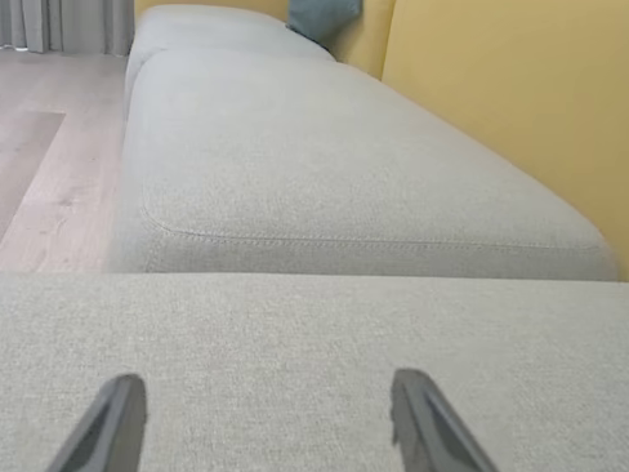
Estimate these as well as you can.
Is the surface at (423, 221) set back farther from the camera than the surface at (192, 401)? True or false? True.
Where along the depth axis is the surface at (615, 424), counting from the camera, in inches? 12.7 inches.
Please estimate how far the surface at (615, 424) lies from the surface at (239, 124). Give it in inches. 26.1 inches.
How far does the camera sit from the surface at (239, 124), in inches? 34.7 inches.
